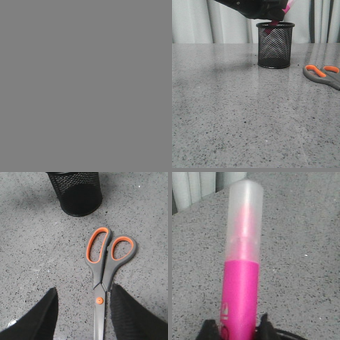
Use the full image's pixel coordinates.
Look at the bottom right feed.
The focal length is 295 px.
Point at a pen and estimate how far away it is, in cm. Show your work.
Position in the image: (239, 300)
Endpoints: (222, 296), (257, 298)
Apparent span = sqrt((257 - 222)**2 + (298 - 296)**2) = 35 px
True span ~ 1.4 cm
Distance from the camera = focal length * true span / apparent span = 295 * 1.4 / 35 = 11.8 cm
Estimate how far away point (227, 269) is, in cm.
12.0
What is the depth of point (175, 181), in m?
0.383
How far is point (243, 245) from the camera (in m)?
0.120
